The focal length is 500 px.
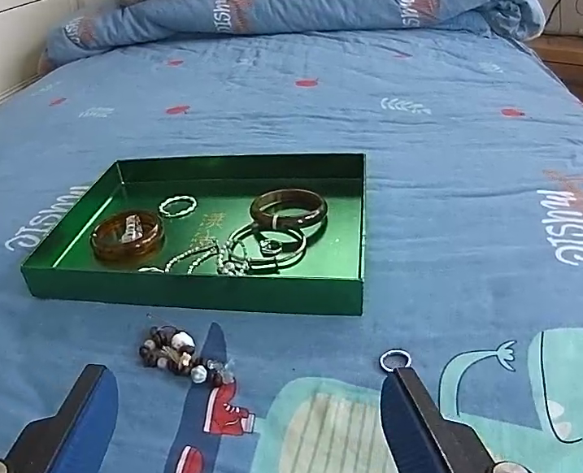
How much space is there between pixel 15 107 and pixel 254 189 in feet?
2.808

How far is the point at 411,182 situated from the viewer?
21.66 inches

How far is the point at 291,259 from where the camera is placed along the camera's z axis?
43.8 centimetres

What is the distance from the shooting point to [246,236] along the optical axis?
0.473 metres

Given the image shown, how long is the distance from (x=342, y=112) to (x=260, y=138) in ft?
0.532

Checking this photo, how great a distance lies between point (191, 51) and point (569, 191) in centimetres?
108.4

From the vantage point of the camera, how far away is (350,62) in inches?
41.38

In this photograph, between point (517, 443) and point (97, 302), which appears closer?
point (517, 443)

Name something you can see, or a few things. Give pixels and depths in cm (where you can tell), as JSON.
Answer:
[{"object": "beaded bracelet", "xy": [178, 348]}, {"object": "green tray", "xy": [66, 277], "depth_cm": 39.9}, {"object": "small silver ring", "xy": [395, 360]}, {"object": "dark bangle", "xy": [289, 206]}, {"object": "amber bangle", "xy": [127, 238]}]

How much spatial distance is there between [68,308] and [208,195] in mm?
207

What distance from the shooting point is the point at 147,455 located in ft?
0.927

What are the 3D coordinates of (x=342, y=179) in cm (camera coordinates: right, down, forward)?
(5.7, -6.3, 55.0)

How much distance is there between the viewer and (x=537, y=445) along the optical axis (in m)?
0.262

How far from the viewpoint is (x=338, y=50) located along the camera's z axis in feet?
3.805

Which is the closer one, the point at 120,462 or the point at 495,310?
the point at 120,462

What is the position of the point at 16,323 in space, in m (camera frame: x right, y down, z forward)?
(-0.244, 0.078, 0.394)

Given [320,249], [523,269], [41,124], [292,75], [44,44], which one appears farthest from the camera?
[44,44]

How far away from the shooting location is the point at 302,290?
36.8 cm
